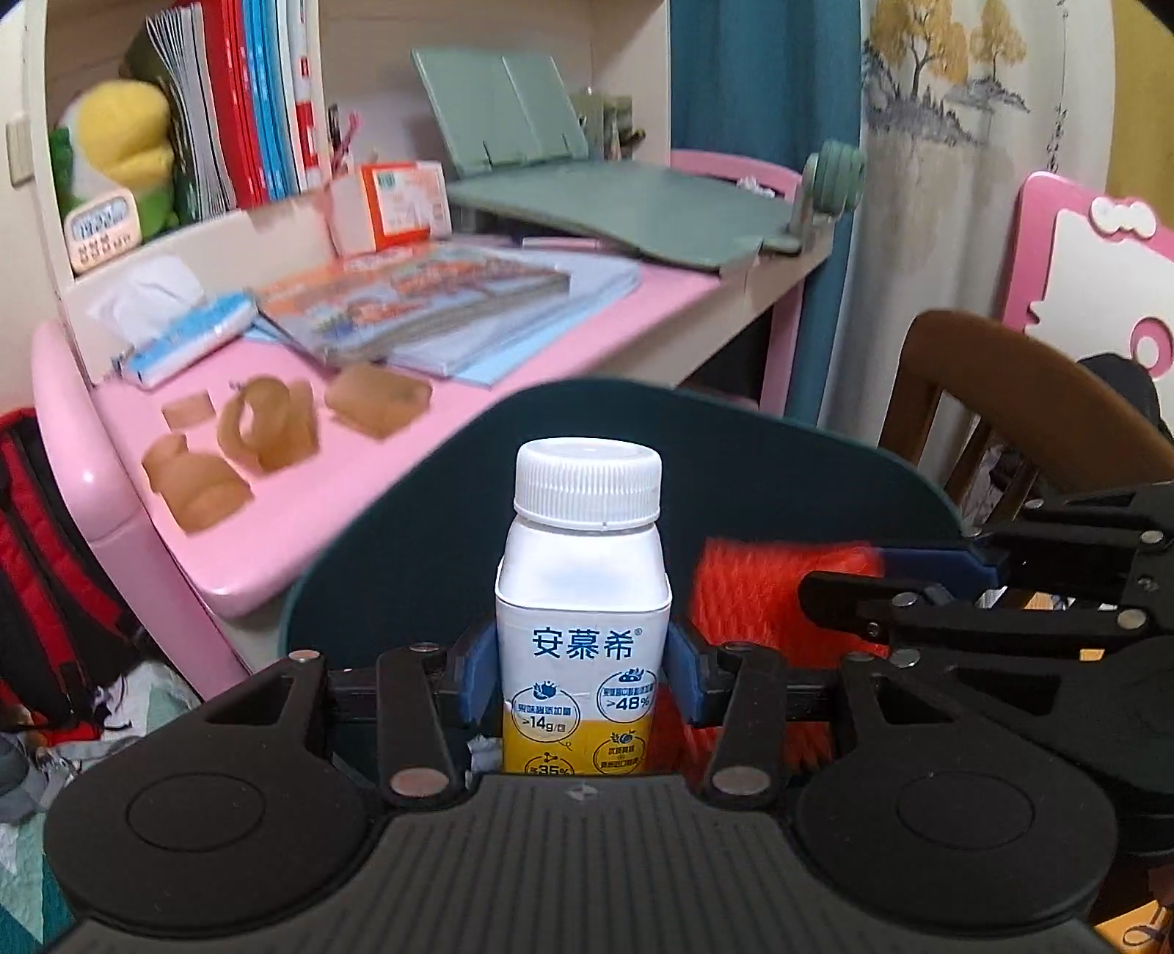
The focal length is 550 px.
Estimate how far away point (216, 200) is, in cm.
37.9
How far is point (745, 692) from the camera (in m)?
0.083
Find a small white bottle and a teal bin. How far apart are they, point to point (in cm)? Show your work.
Small white bottle: pixel (585, 594), depth ≈ 11.8 cm
Teal bin: pixel (409, 571), depth ≈ 21.3 cm
Gap in the image plane ≈ 7.1 cm
Depth gap = 21.3 - 11.8 = 9.5 cm
Straight-line distance = √(gap in the image plane² + depth gap²) = √(7.1² + 9.5²) = 11.9 cm
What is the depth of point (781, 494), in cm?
26.4
